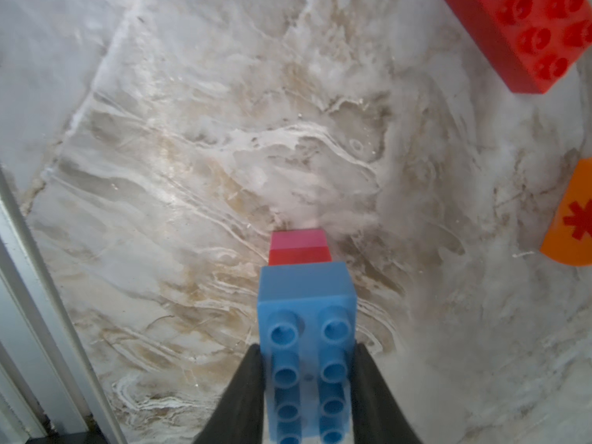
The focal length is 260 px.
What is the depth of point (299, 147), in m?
0.140
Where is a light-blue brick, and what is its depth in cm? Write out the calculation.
Pixel: (307, 293)
Edges: (262, 353), (352, 353)
Size in pixels = 352 − 262 = 90 px
Physical size ≈ 3.0 cm
Distance from the camera = focal length × physical size / size in pixels = 260 × 3.0 / 90 = 8.7 cm
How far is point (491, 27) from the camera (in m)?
0.114
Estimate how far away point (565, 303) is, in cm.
21.5
